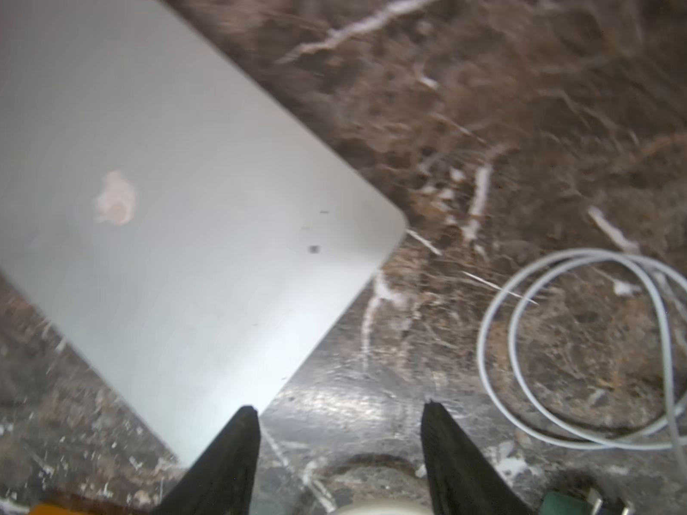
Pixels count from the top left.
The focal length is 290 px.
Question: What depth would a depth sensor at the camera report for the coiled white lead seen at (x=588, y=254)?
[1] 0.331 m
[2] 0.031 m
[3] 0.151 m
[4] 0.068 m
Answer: [3]

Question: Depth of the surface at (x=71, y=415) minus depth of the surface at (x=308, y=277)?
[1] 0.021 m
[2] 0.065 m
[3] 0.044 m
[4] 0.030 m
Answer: [2]

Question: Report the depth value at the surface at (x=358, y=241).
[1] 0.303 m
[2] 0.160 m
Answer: [2]

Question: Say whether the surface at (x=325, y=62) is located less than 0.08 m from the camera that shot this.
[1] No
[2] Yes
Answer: [1]

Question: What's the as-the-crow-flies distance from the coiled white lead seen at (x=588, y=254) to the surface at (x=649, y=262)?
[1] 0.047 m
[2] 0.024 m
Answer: [2]

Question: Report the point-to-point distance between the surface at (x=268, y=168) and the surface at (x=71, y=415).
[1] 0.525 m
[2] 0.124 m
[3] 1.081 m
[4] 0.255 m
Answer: [4]

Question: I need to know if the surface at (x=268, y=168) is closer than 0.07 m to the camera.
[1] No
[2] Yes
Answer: [1]

